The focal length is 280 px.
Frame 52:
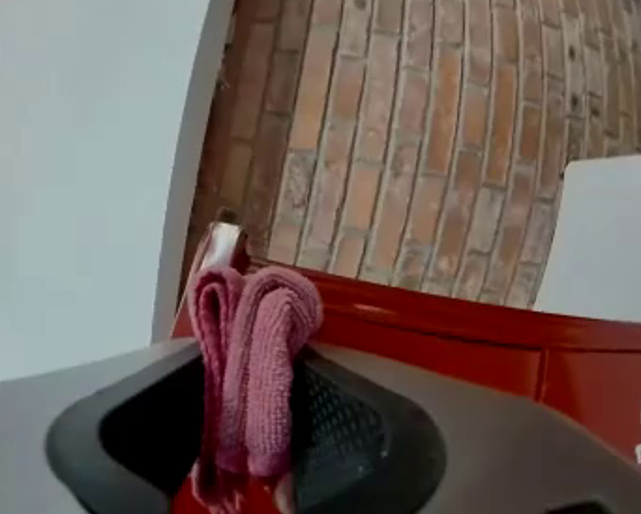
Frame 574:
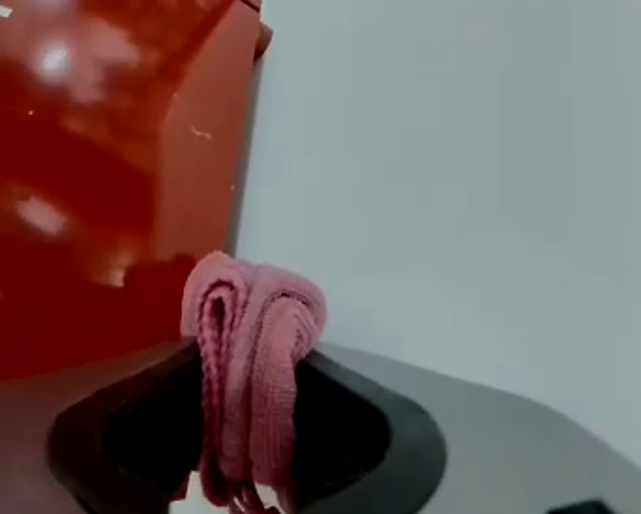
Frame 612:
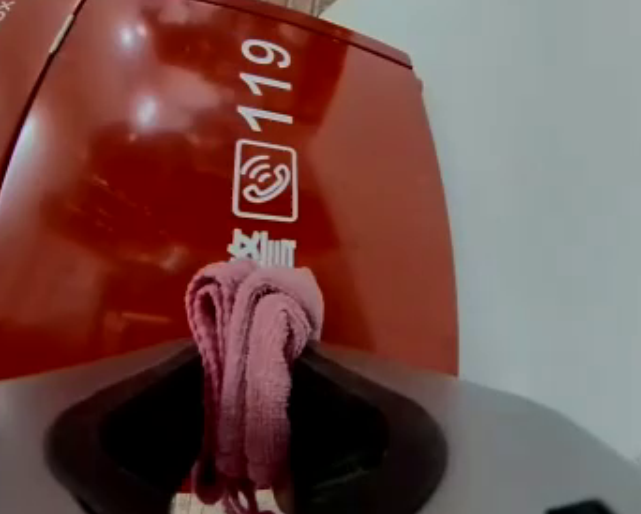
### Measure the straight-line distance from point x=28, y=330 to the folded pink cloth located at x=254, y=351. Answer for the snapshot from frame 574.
0.082 meters

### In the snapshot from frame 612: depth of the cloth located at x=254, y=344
0.090 meters

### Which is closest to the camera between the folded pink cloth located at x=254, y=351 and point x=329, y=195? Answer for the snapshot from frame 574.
the folded pink cloth located at x=254, y=351

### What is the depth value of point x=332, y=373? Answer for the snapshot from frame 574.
0.086 meters

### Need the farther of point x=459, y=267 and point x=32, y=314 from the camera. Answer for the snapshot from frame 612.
point x=459, y=267

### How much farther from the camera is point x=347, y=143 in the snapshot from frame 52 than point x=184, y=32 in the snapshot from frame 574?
0.362 meters

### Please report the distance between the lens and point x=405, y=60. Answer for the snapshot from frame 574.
0.110 meters

